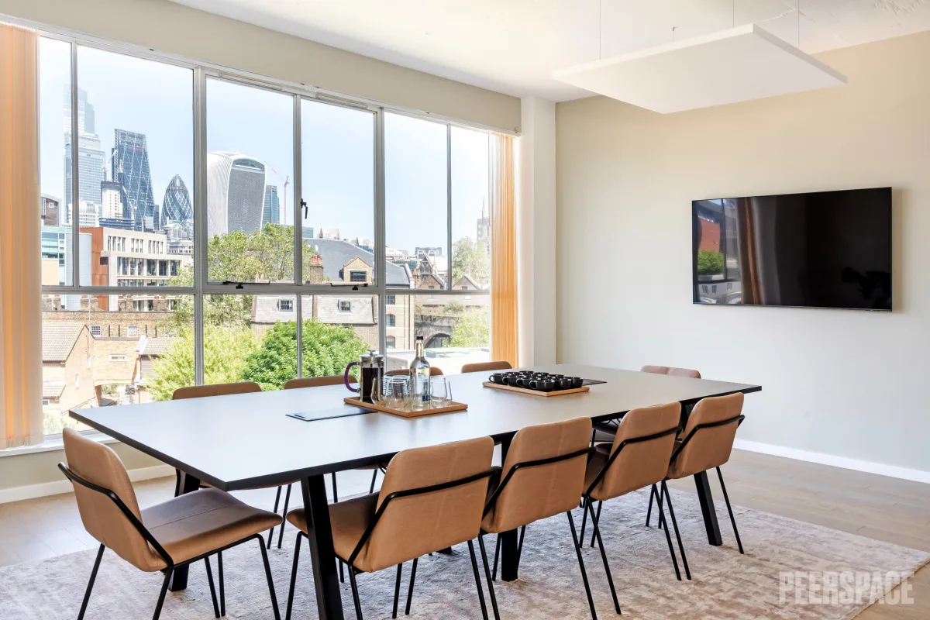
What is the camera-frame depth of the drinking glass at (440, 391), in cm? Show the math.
Opposite edges: (440, 375), (440, 408)
True size across the line of sight ≈ 14.7 cm
Size in pixels = 408 - 375 = 33 px
Focal length ≈ 710 px
Distance = focal length · true size / size in pixels = 710 · 14.7 / 33 = 316.3 cm
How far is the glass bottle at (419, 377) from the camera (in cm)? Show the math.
Opposite edges: (418, 335), (421, 408)
True size across the line of sight ≈ 32.2 cm
Size in pixels = √((421 - 418)² + (408 - 335)²) = 73 px
Distance = focal length · true size / size in pixels = 710 · 32.2 / 73 = 313.2 cm
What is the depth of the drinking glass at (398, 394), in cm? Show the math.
Opposite edges: (397, 374), (397, 409)
True size across the line of sight ≈ 15.0 cm
Size in pixels = 409 - 374 = 35 px
Distance = focal length · true size / size in pixels = 710 · 15.0 / 35 = 304.3 cm
